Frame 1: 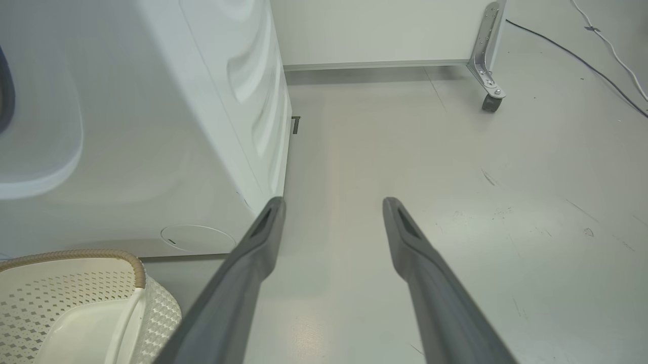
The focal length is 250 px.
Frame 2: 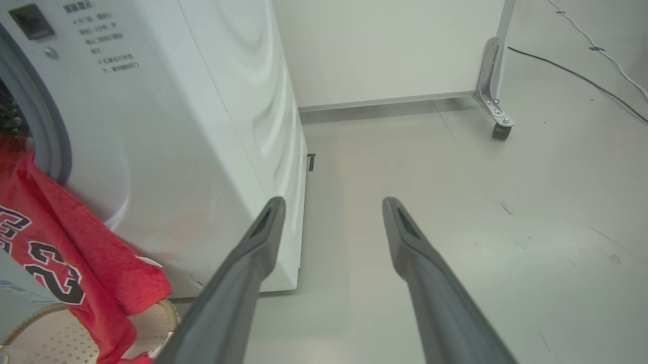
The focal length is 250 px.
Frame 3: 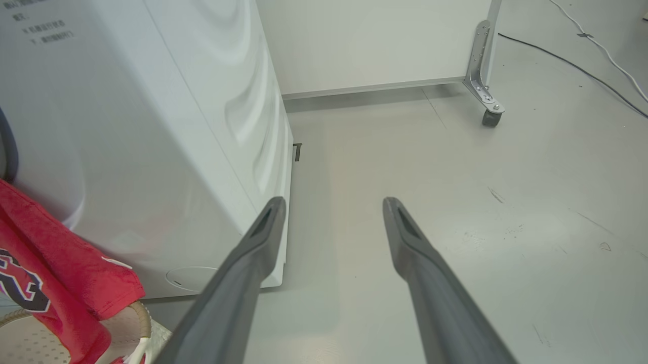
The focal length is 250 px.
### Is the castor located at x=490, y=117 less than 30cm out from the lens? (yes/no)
no

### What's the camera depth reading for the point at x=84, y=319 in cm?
30.5cm

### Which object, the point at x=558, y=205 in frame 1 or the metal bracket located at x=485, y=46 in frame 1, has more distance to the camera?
the metal bracket located at x=485, y=46 in frame 1

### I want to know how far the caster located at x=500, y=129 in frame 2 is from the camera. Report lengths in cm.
71.2cm

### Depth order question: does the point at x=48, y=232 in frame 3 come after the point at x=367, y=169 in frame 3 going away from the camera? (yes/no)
no

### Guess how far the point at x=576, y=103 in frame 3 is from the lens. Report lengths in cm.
75.2cm

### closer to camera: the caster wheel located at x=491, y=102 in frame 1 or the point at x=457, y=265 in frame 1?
the point at x=457, y=265 in frame 1

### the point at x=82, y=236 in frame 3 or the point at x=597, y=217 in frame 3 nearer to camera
the point at x=82, y=236 in frame 3

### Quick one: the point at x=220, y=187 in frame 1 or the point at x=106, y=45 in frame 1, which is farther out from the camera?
the point at x=220, y=187 in frame 1

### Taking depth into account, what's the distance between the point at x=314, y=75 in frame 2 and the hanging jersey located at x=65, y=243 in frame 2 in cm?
70.9cm

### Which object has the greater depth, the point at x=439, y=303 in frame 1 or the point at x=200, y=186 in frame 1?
the point at x=200, y=186 in frame 1

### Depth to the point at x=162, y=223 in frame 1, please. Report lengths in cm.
35.4cm

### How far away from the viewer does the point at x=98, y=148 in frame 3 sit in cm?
19.5cm

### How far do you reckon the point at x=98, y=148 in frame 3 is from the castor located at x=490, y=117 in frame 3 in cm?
84.8cm

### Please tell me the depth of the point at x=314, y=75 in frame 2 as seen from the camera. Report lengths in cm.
78.5cm

